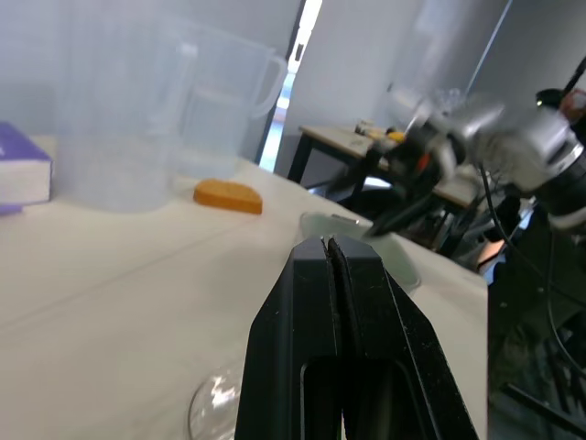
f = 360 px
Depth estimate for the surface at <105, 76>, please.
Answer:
403 millimeters.
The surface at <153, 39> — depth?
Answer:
392 millimeters.
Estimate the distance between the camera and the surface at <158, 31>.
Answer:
390 millimeters.
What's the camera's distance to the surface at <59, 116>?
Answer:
450 millimeters.
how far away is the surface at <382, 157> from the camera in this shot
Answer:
376 millimeters.
